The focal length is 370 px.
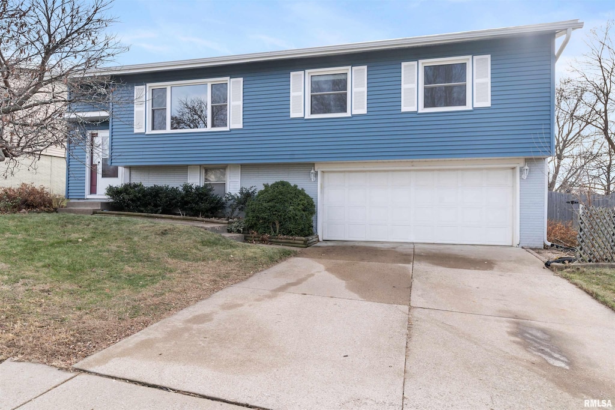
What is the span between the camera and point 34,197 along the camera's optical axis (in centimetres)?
1015

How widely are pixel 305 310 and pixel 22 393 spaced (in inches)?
109

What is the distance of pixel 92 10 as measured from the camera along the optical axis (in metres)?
6.53

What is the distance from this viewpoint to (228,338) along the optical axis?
3652 millimetres

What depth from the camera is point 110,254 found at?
20.3 ft

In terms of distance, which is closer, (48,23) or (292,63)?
(48,23)

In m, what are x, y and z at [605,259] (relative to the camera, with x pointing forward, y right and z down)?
(6.77, 5.48, 1.00)

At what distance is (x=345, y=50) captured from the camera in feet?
32.2

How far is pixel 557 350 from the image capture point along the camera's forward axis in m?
3.48

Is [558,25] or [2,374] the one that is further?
[558,25]

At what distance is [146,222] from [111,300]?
4412mm

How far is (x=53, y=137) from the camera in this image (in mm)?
5988

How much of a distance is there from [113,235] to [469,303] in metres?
6.55

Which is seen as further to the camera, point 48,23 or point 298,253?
point 298,253

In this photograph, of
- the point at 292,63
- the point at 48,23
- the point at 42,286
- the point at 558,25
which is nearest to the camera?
the point at 42,286

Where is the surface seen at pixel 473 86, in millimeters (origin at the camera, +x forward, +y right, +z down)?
(9320, 4212, -3001)

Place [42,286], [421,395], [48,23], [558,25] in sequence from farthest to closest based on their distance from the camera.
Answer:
[558,25]
[48,23]
[42,286]
[421,395]

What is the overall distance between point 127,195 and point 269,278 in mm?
6924

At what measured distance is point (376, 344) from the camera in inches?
140

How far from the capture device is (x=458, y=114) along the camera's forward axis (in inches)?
370

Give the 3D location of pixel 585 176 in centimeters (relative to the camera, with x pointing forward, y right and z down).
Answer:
(1343, 1017, -103)

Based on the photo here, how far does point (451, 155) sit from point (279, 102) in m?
4.95

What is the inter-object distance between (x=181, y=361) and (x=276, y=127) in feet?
27.2
